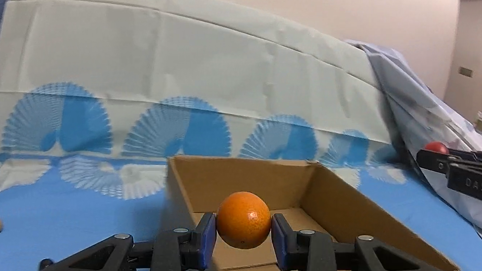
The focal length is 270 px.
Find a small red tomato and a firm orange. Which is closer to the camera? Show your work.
Small red tomato: at (436, 146), depth ~ 22.6 cm
Firm orange: at (243, 216), depth ~ 14.3 cm
Comparison: 14.3 < 22.6
Closer: firm orange
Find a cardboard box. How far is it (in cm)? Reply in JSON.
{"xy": [310, 195], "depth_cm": 52.1}
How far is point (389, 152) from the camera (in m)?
1.05
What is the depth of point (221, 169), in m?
0.43
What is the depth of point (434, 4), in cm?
126.0
